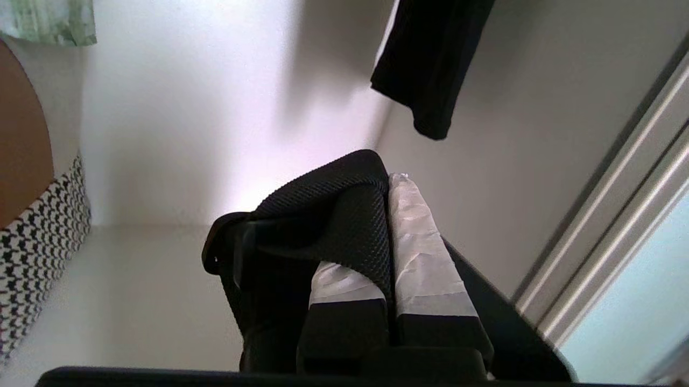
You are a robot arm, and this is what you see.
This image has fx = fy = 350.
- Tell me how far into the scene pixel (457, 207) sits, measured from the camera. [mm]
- 637 millimeters
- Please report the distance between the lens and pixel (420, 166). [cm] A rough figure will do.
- 70 centimeters
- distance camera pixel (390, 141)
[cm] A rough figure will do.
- 76 centimeters
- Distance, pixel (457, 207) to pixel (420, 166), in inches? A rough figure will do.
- 5 inches
